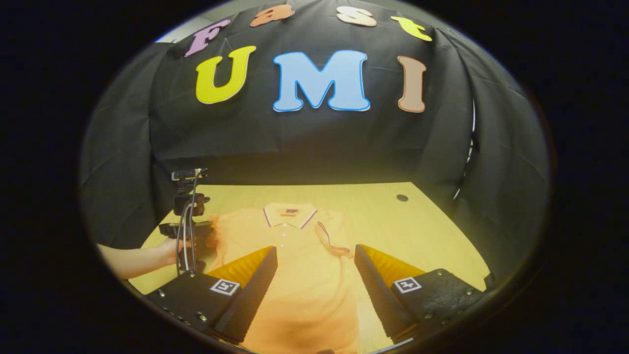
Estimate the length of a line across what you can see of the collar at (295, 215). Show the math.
True span ≈ 15.8 cm
Edge pixels: (264, 215), (313, 216)
Span in the image = √((313 - 264)² + (216 - 215)²) = 49 px
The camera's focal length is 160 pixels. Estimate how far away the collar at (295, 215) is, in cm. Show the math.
Distance = focal length × true span / span in the image = 160 × 15.8 / 49 = 51.6 cm
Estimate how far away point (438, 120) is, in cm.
50.1
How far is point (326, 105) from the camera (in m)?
0.500
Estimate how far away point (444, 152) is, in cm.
55.2
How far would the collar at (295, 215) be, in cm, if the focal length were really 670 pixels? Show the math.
Distance = focal length × true span / span in the image = 670 × 15.8 / 49 = 216.0 cm
